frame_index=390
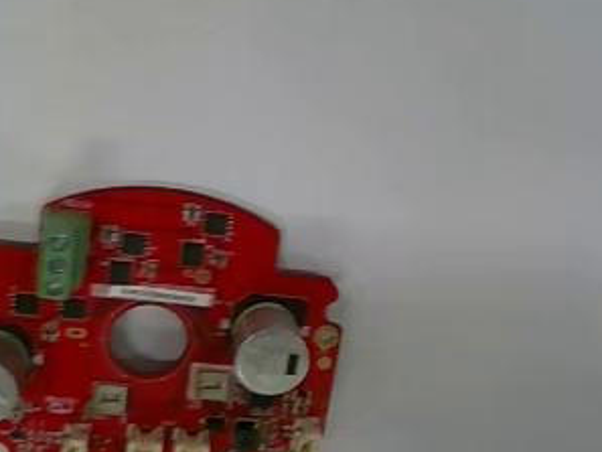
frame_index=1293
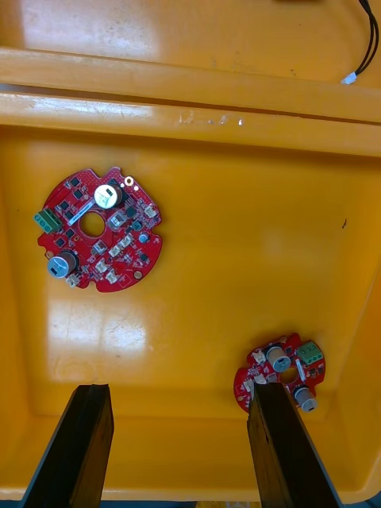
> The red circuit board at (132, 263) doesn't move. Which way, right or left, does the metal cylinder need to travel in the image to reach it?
left
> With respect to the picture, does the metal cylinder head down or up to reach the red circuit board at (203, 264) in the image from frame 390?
up
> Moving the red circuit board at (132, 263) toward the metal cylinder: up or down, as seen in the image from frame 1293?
down
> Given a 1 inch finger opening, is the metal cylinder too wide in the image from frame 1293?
no
